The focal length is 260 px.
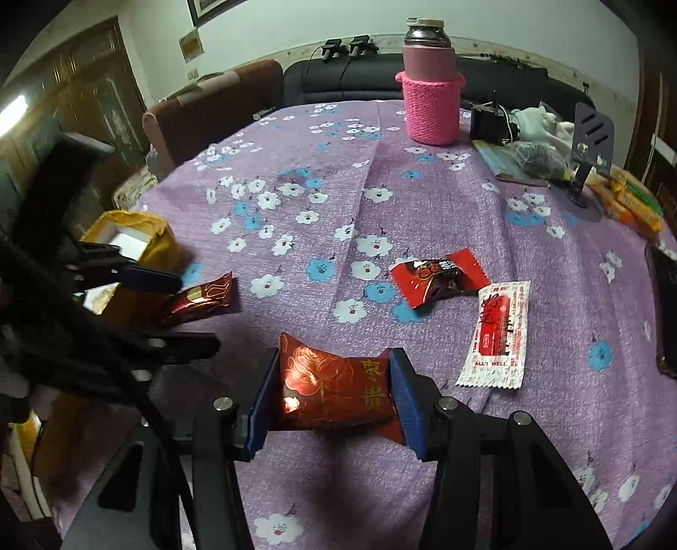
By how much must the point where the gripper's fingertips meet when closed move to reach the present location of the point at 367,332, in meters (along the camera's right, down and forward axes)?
(0.018, -0.009, 0.024)

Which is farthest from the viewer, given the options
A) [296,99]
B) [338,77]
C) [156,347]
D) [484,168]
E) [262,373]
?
[296,99]

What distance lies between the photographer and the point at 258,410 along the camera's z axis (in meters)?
0.072

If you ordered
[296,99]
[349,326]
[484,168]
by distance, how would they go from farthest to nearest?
[296,99] → [484,168] → [349,326]

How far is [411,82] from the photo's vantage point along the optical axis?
23.7cm

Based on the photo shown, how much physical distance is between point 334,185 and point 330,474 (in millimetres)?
242

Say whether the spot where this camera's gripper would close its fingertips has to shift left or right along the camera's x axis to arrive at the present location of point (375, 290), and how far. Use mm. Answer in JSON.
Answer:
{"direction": "right", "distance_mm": 25}

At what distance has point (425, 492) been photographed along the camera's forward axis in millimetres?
92

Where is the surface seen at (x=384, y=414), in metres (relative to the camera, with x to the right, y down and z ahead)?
(0.021, 0.056, 0.103)

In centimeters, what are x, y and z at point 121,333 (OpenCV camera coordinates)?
(-10.9, 2.4, 9.8)

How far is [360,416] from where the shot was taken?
9.7 cm

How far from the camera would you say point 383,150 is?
0.294 meters

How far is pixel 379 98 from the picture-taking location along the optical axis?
1035 mm

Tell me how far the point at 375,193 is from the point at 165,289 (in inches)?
7.99

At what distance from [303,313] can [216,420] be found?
0.109 metres

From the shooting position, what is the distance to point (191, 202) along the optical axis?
28.3cm

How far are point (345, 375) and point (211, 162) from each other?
426 millimetres

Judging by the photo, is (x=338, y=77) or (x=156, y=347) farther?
(x=338, y=77)

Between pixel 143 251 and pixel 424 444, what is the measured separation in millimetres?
238

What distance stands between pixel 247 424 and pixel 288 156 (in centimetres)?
35.1

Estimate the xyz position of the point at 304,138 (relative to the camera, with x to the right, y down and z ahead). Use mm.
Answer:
(-51, -237, 371)

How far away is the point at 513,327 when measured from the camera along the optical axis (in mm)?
116

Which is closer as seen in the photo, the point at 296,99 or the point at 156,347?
the point at 156,347

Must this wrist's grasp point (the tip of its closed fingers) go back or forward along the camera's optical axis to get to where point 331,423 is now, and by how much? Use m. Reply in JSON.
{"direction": "back", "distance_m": 0.036}

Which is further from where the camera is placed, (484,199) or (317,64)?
(317,64)

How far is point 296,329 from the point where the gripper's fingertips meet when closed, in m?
0.043

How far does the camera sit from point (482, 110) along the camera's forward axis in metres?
0.257
